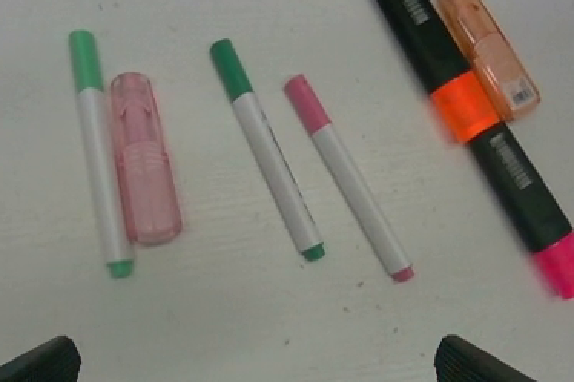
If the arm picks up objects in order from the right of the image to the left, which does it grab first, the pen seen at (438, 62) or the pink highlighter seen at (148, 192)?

The pen.

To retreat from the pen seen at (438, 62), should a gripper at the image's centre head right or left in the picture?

Left.

